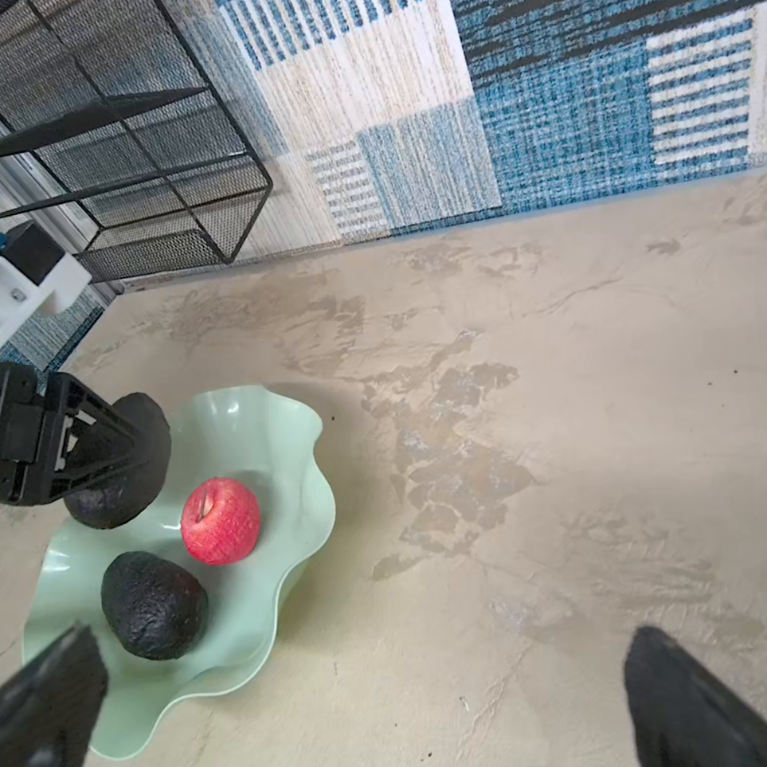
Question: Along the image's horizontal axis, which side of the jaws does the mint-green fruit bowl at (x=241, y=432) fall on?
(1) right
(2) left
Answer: 2

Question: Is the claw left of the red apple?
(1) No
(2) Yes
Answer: 1

